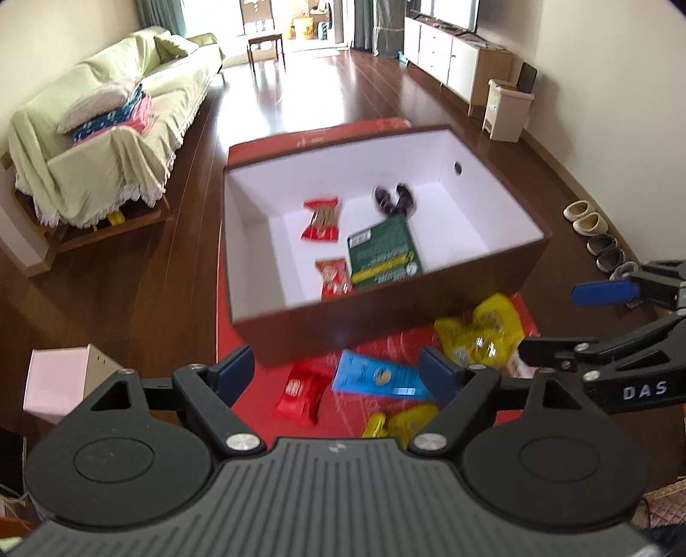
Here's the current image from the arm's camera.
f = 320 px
Distance from camera to the surface at [325, 66]: does it exceed 4 m?
A: Yes
B: No
Answer:
B
Please compute the straight-line distance between the surface at [564, 190] and the surface at [464, 87].
A: 2.3 m
B: 1.1 m
Answer:
B
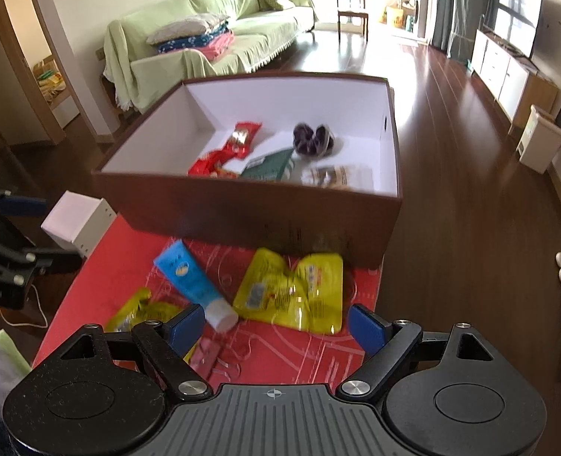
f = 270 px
Distance from camera to the surface at [79, 200]: does it exceed 0.7 m?
A: No
B: Yes
Answer:
B
Please compute the straight-line distance between the surface at [439, 226] and the surface at [390, 370].
A: 2.1 m
B: 1.3 m
Answer:
B
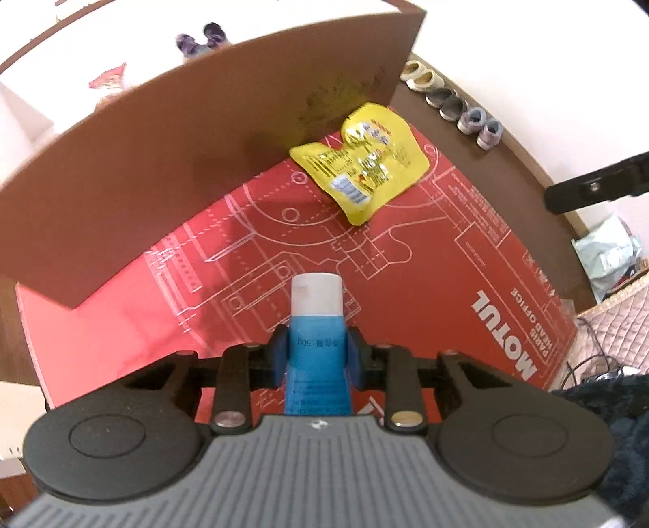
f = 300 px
Distance from camera to the surface at [82, 367]: does it exceed 0.06 m?
A: Yes
B: No
Answer:
A
Please compute the straight-line distance between the surface at [82, 367] and the surface at [528, 122].
A: 3.5 m
B: 1.0 m
C: 1.8 m
Answer:
C
